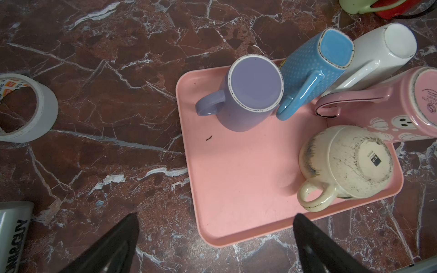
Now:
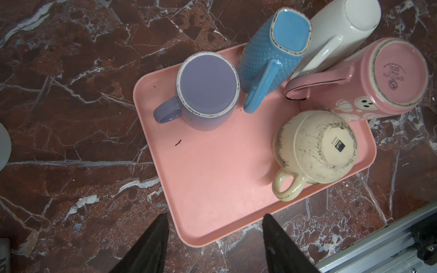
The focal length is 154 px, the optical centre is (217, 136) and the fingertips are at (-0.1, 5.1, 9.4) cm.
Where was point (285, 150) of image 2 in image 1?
[317, 158]
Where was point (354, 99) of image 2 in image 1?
[391, 118]
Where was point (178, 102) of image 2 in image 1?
[225, 94]
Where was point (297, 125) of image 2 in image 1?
[332, 136]
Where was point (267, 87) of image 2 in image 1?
[305, 97]
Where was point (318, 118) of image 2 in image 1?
[354, 131]
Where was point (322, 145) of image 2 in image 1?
[359, 156]
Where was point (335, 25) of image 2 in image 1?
[373, 50]
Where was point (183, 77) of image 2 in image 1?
[234, 72]
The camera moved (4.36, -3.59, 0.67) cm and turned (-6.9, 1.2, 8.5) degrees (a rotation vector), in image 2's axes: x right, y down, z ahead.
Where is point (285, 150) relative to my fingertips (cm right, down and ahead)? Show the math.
In image 1: (317, 158)
Lens distortion: small
Without the rotation = (317, 158) rotated by (6.9, -1.2, -8.5) degrees = (313, 125)
Shift in x = 313 - 285 = 28 px
Pixels from centre = 313 - 217 = 96 px
Depth = (focal length · move right - pixels from centre · move ahead) / shift = (154 · 4.36 - 96 · 0.67) / 28 = (671.44 - 64.32) / 28 = 607.12 / 28 = 21.7 cm
Right of the camera = (x - centre x) · depth / focal length = (285 - 217) · 21.7 / 154 = 9.6 cm
Down from the camera = (y - centre y) · depth / focal length = (150 - 136) · 21.7 / 154 = 2.0 cm
Offset = (right, down, depth) - fingertips = (9.6, 2.0, 21.7) - (-0.1, 5.1, 9.4) = (9.7, -3.1, 12.3) cm
Would the fingertips close on that exact spot? no
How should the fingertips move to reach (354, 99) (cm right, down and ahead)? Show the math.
In image 1: (391, 118)
Lens distortion: small
Without the rotation = (391, 118) rotated by (6.9, -1.2, -8.5) degrees = (383, 74)
Shift in x = 383 - 354 = 29 px
Pixels from centre = 383 - 217 = 166 px
Depth = (focal length · move right - pixels from centre · move ahead) / shift = (154 · 4.36 - 166 · 0.67) / 29 = (671.44 - 111.22) / 29 = 560.22 / 29 = 19.3 cm
Right of the camera ≈ 17.2 cm
Down from the camera ≈ -4.3 cm
Offset = (right, down, depth) - fingertips = (17.2, -4.3, 19.3) - (-0.1, 5.1, 9.4) = (17.3, -9.4, 9.9) cm
Would the fingertips close on that exact spot? no
